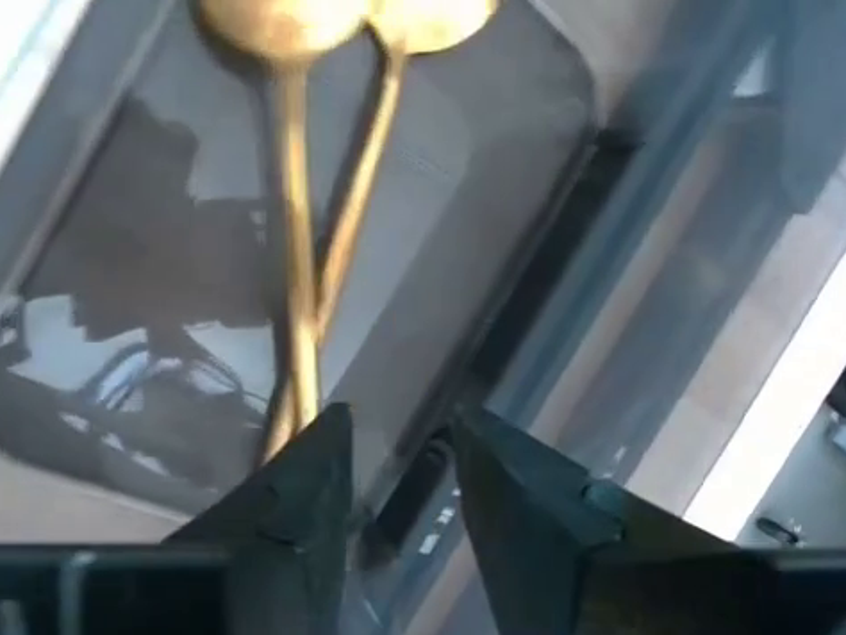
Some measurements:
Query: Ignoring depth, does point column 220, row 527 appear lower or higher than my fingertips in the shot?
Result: In the shot, point column 220, row 527 appears lower than the fingertips.
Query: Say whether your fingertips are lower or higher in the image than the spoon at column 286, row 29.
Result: The fingertips are lower in the image.
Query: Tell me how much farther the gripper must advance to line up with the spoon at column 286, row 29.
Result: Roughly 57 mm ahead of the tips.
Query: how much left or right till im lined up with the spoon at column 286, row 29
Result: For the spoon at column 286, row 29: 27 mm to the left.
